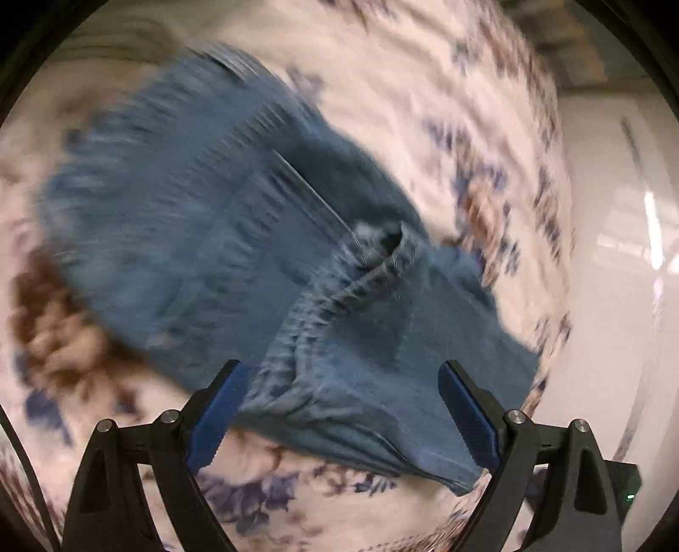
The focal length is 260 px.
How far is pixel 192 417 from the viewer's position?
6.5cm

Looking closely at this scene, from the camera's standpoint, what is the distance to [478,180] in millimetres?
266

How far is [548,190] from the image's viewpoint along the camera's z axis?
366mm

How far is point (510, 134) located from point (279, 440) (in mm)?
505

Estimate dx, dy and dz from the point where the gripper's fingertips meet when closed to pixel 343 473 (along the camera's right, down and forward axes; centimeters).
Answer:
(0.3, 15.5, 9.0)

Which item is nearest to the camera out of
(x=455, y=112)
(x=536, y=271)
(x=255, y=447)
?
(x=255, y=447)

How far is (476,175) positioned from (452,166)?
0.155 ft

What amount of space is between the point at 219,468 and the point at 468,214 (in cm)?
35.6

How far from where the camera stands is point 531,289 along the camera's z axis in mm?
352

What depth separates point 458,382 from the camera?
0.087 m

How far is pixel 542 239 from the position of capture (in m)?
0.358

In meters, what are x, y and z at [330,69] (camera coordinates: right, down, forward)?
(-0.010, -0.201, 0.176)

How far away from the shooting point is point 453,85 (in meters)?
0.240

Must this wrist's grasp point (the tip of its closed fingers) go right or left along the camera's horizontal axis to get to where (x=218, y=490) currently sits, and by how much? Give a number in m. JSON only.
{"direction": "left", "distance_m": 0.112}

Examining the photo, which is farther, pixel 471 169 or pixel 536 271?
pixel 536 271

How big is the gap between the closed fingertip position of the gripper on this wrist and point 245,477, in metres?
0.164

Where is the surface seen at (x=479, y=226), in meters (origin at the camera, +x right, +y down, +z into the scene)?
(0.163, -0.074, 0.271)

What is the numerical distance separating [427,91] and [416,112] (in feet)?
0.152

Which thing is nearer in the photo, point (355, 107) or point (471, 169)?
point (355, 107)

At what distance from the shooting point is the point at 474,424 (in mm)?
71

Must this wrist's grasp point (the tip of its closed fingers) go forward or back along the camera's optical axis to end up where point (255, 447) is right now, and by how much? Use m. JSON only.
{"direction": "forward", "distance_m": 0.049}

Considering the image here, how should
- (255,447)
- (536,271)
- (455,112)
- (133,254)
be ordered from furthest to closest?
(536,271), (455,112), (255,447), (133,254)

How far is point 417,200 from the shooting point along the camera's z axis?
227 millimetres

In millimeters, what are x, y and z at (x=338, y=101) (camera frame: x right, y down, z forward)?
(-2, -162, 183)

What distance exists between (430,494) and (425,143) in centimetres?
46.6

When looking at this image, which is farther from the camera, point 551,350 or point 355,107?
point 551,350

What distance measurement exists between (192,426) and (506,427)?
0.098m
